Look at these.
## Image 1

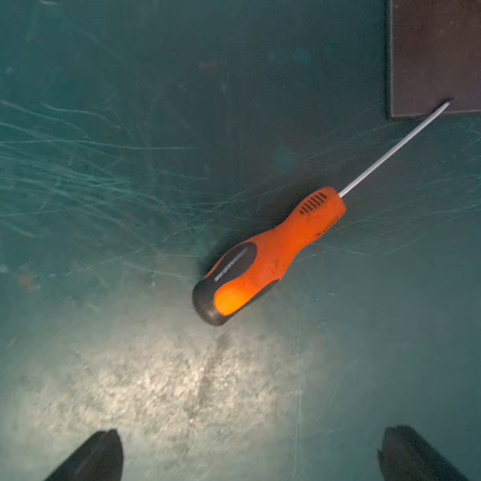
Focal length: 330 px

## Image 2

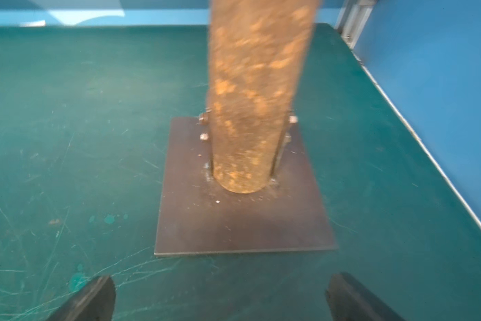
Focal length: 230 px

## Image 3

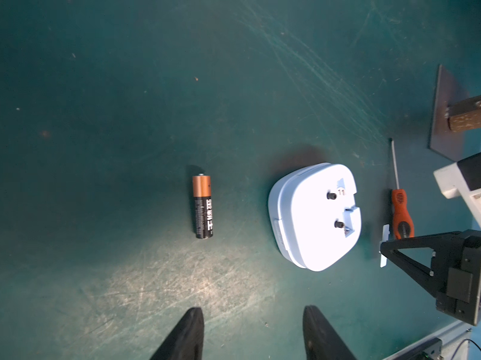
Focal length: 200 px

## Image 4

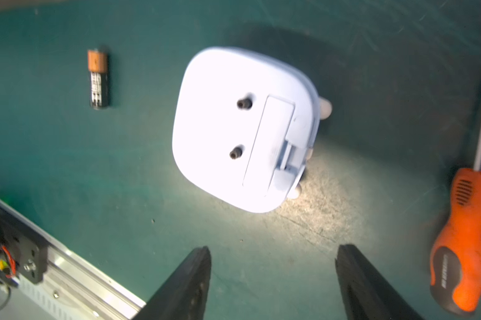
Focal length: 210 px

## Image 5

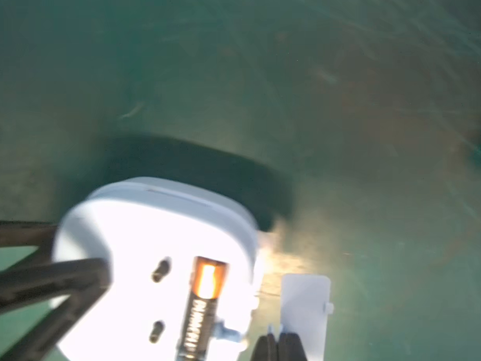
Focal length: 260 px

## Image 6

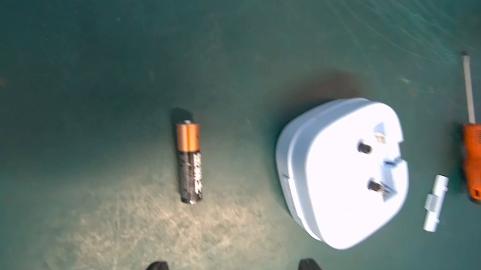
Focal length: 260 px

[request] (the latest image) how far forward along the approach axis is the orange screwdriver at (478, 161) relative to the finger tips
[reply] Approx. 15.5 centimetres.
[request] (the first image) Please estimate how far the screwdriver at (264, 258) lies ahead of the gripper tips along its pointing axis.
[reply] Approx. 8.0 centimetres.
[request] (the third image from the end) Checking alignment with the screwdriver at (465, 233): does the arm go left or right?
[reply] Right.
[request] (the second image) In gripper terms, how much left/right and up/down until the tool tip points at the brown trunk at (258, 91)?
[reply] Right: 1.6 centimetres; up: 6.3 centimetres.
